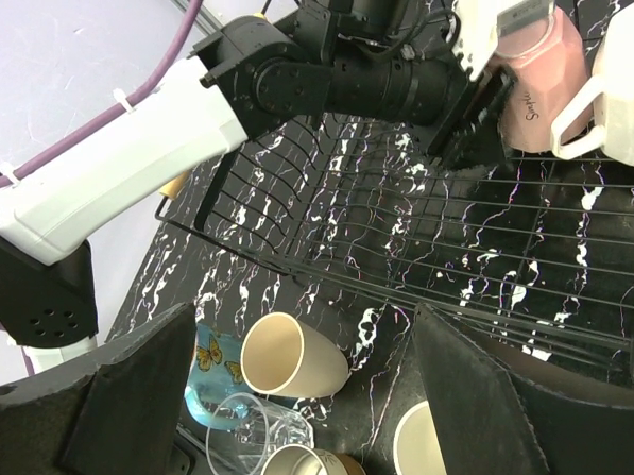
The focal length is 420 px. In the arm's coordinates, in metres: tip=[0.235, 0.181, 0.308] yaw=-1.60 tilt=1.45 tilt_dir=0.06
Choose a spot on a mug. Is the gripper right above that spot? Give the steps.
Mug: pixel (215, 376)
Where the gripper would land: (507, 427)
Error right in the picture ≈ -0.276 m
Error up in the picture ≈ 0.071 m
Picture right, in the arm's axes = (cos(yaw), sin(yaw)) = (cos(-1.60), sin(-1.60)) = (-0.029, -1.000)
Picture up, in the arm's axes = (-sin(yaw), cos(yaw)) = (1.000, -0.029)
Move = error right · picture right + error up · picture up = -0.276 · (-0.029, -1.000) + 0.071 · (1.000, -0.029) = (0.079, 0.274) m
Goal = tip + move = (0.235, 0.181) + (0.079, 0.274) = (0.314, 0.455) m
Distance to move = √(0.079² + 0.274²) = 0.285 m
Lined up (within 0.02 m)? 0.285 ≥ 0.02, so no
